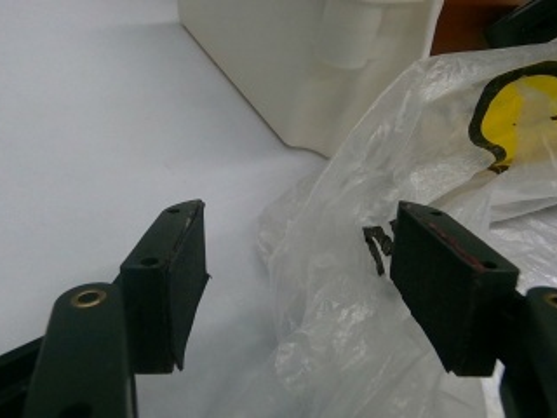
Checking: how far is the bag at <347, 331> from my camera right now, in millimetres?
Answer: about 98 mm
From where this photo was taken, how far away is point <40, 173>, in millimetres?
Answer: about 144 mm
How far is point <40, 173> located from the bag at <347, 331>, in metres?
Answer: about 0.129 m
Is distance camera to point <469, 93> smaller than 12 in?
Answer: yes
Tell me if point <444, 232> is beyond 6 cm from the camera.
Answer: yes
